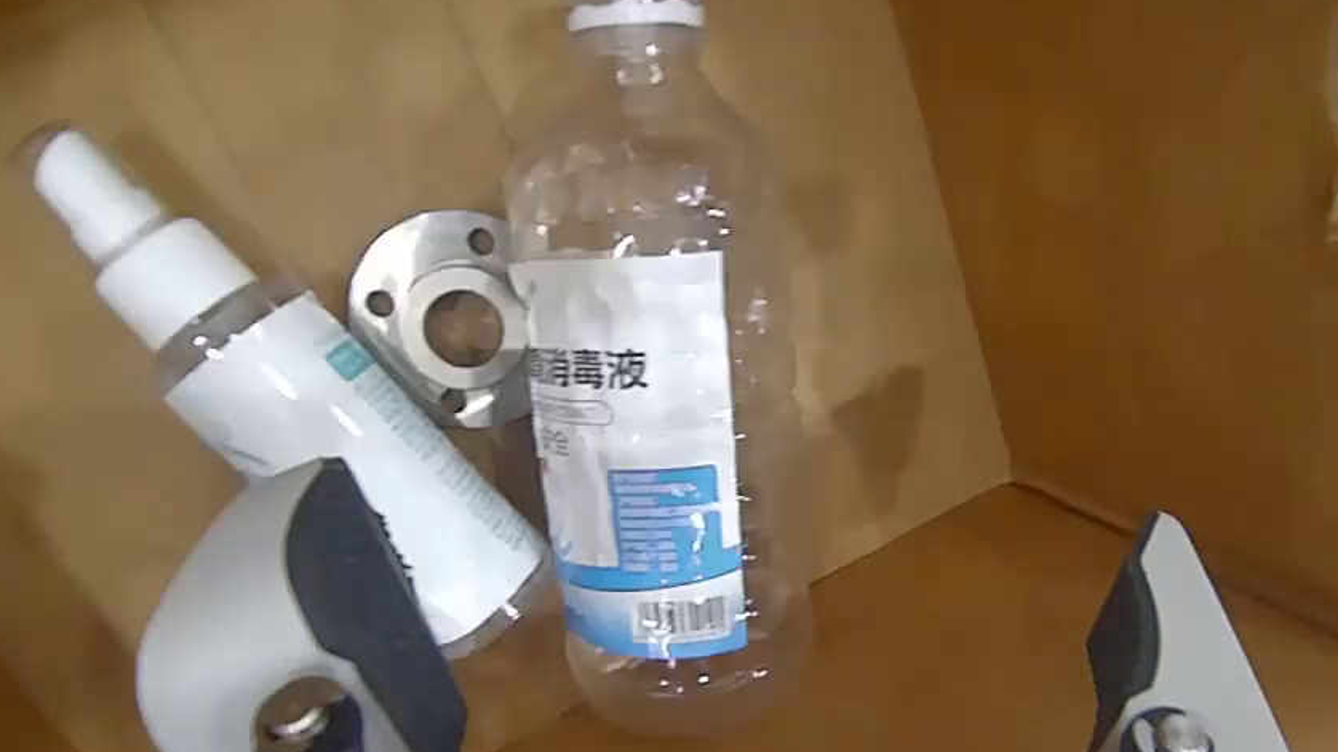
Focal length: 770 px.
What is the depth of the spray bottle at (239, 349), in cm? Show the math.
True span ~ 14.8 cm
Edges: (37, 141), (507, 625)
Span in the image = sqrt((507 - 37)**2 + (625 - 141)**2) = 675 px
Distance from the camera = focal length * true span / span in the image = 770 * 14.8 / 675 = 16.9 cm
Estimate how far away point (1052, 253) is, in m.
0.203
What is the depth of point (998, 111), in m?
0.199
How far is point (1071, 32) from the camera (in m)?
0.166
